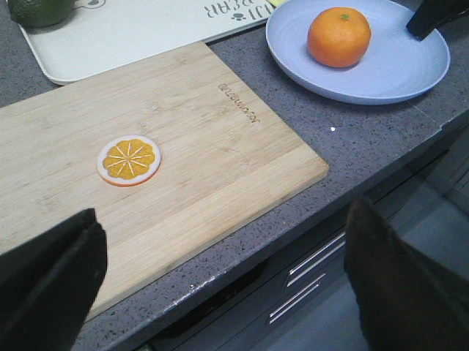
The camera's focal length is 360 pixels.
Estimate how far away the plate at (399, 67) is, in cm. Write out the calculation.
Physical span ≈ 21.3 cm
Edges: (272, 52), (448, 52)
Span in pixels = 448 - 272 = 176 px
Distance = focal length * physical span / span in pixels = 360 * 21.3 / 176 = 43.6 cm
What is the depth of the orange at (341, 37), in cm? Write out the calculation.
Physical span ≈ 7.2 cm
Edges: (308, 37), (370, 37)
Span in pixels = 370 - 308 = 62 px
Distance = focal length * physical span / span in pixels = 360 * 7.2 / 62 = 41.8 cm
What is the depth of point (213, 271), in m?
0.288
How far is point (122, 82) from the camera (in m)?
0.404
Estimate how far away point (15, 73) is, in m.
0.426
